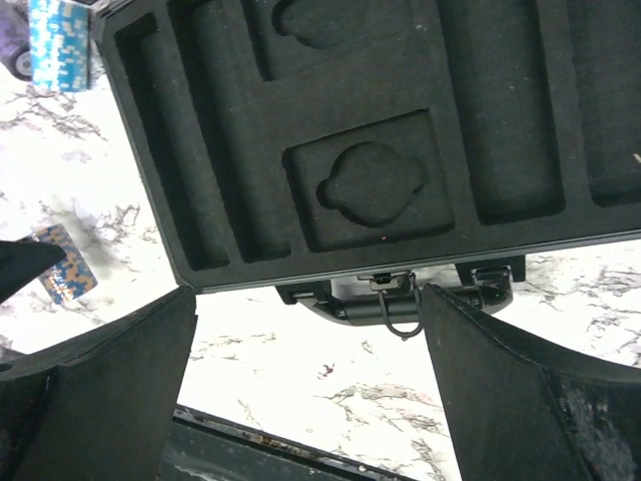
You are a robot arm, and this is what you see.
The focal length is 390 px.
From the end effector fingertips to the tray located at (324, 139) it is twelve centimetres.
